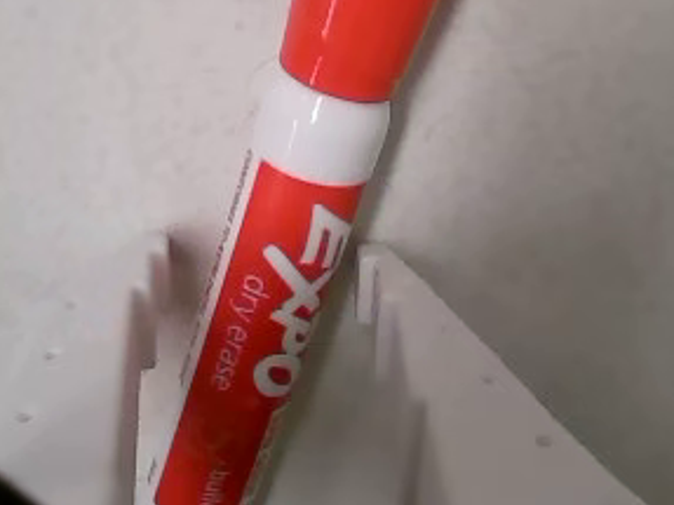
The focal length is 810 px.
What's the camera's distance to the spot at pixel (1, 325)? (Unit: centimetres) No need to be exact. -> 14 centimetres
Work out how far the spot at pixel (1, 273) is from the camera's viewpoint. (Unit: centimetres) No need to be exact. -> 14 centimetres
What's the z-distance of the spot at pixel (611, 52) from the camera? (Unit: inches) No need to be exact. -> 5 inches
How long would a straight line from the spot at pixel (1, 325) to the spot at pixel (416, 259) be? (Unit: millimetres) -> 72 millimetres
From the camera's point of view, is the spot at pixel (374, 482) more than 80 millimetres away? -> yep
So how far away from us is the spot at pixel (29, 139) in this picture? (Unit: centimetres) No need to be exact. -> 12 centimetres
